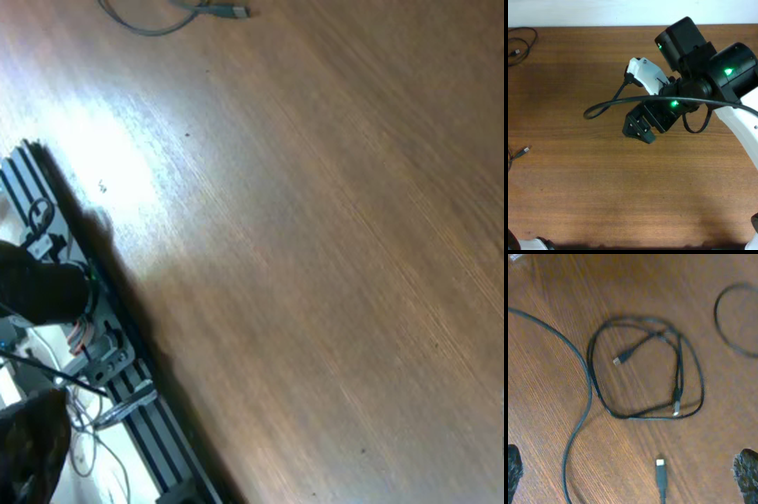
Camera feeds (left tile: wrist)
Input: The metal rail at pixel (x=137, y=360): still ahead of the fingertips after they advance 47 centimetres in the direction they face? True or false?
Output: false
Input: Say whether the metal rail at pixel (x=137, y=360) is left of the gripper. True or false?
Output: true
